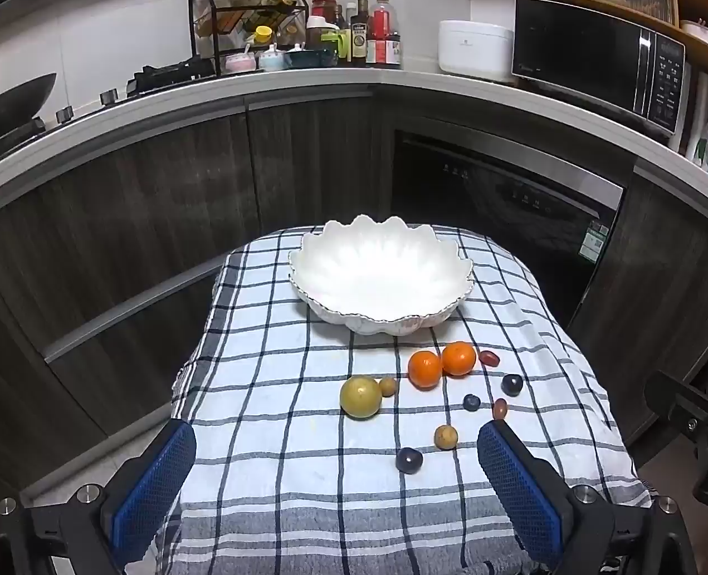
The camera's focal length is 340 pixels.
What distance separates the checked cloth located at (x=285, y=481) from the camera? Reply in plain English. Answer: The camera is 30.0 centimetres from the checked cloth located at (x=285, y=481).
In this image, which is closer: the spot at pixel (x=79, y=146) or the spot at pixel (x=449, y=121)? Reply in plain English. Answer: Going with the spot at pixel (x=79, y=146).
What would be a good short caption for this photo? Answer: Robot grippers facing a kitchen table
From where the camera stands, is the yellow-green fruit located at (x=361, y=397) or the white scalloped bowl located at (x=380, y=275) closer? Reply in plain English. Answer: Closer: the yellow-green fruit
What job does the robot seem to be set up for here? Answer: Probably putting fruit into the bowl
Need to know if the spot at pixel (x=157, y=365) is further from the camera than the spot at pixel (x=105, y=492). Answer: Yes.
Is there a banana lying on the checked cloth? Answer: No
